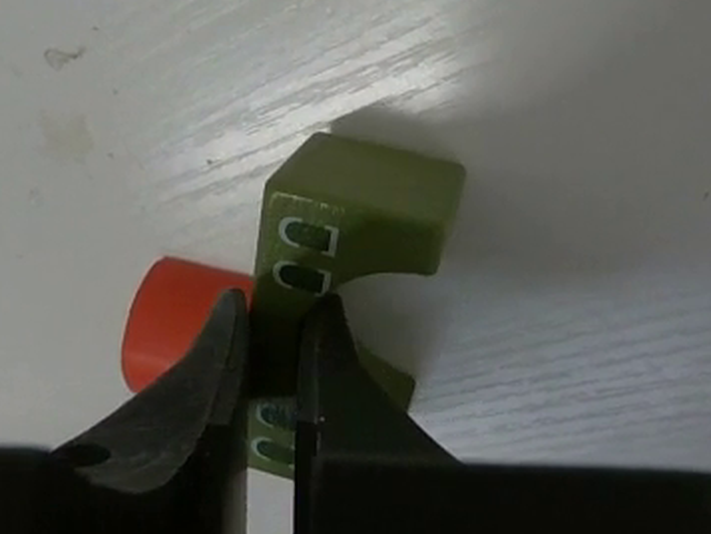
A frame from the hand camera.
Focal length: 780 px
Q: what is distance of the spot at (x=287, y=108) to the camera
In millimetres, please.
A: The distance from the camera to the spot at (x=287, y=108) is 155 millimetres.
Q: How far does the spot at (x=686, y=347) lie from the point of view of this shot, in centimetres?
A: The z-distance from the camera to the spot at (x=686, y=347) is 15.0 centimetres.
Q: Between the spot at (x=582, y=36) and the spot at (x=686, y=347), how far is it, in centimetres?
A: The direct distance between the spot at (x=686, y=347) and the spot at (x=582, y=36) works out to 6.1 centimetres.
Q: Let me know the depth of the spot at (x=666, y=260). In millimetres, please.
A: The estimated depth of the spot at (x=666, y=260) from the camera is 144 millimetres.
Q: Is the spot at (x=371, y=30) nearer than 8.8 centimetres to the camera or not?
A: nope
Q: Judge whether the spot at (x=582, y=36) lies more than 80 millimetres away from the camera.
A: yep
